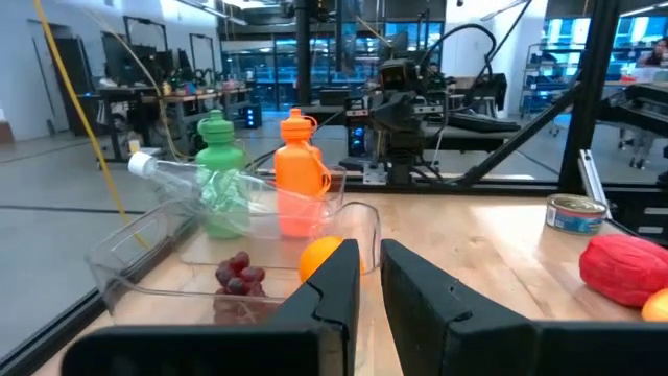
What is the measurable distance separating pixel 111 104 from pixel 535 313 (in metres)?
4.961

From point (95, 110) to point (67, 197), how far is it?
165.6cm

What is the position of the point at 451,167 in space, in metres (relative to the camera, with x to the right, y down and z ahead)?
(0.400, -0.082, 1.175)

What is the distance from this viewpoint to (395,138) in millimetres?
724

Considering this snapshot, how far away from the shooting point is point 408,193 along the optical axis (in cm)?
76.2

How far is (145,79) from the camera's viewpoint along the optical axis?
14.094 ft

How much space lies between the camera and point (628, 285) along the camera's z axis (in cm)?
37.2

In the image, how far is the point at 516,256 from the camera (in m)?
0.496

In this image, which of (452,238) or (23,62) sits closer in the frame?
(452,238)

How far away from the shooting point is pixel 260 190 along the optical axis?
48.4cm

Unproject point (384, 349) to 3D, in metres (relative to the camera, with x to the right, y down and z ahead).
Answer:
(0.047, 0.154, 0.328)

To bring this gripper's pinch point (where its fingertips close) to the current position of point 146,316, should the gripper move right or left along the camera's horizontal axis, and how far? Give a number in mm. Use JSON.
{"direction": "left", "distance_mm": 171}

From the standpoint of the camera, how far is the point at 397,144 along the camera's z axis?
28.86 inches

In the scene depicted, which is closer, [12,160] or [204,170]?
[204,170]

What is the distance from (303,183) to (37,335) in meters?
0.339

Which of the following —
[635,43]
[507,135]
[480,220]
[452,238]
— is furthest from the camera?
[635,43]

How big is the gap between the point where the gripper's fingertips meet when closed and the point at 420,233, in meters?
0.486

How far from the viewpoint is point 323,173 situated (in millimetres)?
526

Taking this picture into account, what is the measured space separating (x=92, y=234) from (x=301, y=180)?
2.728 metres

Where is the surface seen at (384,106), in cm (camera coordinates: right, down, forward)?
(7.7, -13.7, 54.4)

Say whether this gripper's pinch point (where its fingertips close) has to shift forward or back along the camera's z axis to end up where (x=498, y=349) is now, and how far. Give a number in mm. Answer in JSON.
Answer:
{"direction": "back", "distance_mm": 67}

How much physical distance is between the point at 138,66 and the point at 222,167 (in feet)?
15.376

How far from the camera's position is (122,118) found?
4268mm

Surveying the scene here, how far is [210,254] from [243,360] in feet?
1.634

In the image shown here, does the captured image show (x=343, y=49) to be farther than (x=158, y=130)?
No

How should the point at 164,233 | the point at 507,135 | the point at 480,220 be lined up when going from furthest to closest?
the point at 507,135 > the point at 480,220 > the point at 164,233

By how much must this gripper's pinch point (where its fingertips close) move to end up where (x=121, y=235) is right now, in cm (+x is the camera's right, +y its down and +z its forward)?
(-21.8, 2.4, 21.5)
